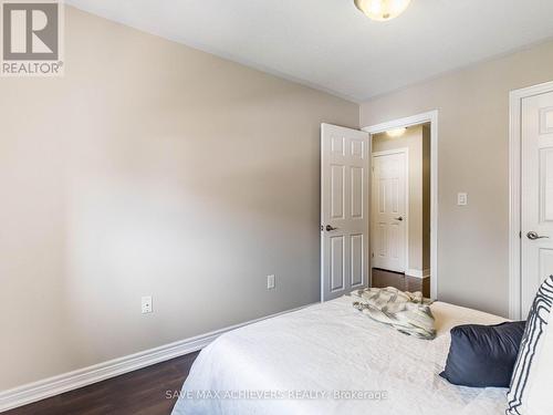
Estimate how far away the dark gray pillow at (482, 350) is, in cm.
95.4
